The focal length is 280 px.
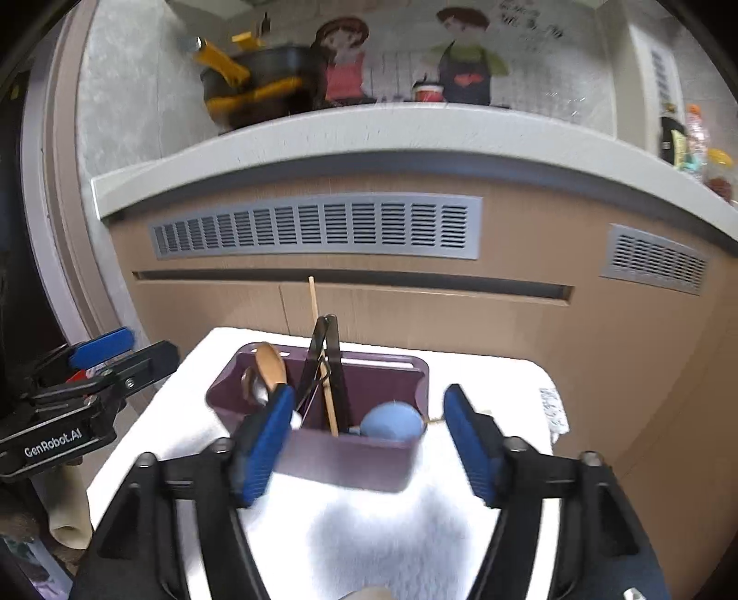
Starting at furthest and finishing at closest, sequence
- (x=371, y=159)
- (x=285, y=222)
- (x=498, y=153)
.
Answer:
(x=285, y=222) → (x=371, y=159) → (x=498, y=153)

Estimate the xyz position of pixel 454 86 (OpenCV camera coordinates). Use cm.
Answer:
(26.2, -67.9, 61.9)

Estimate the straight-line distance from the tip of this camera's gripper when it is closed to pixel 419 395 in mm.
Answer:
101

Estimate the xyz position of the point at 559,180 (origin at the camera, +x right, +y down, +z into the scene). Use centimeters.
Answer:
(23.5, -16.3, 26.0)

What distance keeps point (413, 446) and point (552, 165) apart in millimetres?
319

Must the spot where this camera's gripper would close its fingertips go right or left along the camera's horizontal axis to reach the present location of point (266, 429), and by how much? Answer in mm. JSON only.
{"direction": "left", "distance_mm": 37}

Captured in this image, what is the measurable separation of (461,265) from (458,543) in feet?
1.05

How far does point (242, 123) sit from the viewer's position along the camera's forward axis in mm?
485

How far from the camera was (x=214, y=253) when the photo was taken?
0.43 metres

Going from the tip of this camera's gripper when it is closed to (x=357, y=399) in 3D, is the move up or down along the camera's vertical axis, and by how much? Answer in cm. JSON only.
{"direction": "down", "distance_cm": 4.7}

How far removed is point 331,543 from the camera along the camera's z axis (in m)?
0.19

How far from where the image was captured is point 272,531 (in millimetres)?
200

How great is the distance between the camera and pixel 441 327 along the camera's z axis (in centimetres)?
40.6

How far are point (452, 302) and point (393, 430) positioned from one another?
0.800ft

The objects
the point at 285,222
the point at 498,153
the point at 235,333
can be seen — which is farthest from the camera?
the point at 235,333

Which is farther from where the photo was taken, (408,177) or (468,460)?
(408,177)

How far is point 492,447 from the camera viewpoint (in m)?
0.08

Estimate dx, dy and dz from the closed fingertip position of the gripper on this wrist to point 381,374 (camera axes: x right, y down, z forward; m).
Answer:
(0.012, 0.018, 0.121)

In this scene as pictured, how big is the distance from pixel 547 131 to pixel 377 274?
11.63 inches

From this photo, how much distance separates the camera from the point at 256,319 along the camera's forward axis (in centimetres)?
48.2

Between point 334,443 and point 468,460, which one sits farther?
point 334,443

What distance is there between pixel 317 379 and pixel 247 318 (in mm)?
296

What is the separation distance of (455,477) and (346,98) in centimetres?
97.8

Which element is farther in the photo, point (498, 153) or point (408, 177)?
point (408, 177)

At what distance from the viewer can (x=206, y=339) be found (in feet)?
1.55

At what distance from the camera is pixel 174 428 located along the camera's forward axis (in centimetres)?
29.7

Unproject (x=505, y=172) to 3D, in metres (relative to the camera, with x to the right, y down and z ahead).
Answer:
(0.163, -0.166, 0.277)
